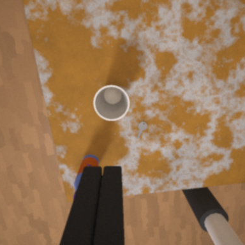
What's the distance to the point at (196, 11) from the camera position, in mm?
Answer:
432mm.
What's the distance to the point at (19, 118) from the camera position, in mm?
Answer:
1169mm.
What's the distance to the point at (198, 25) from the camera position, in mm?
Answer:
441mm.
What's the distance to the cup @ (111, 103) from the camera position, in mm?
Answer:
484mm.
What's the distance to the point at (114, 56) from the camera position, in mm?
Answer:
456mm.
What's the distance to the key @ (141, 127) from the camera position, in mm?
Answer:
506mm.
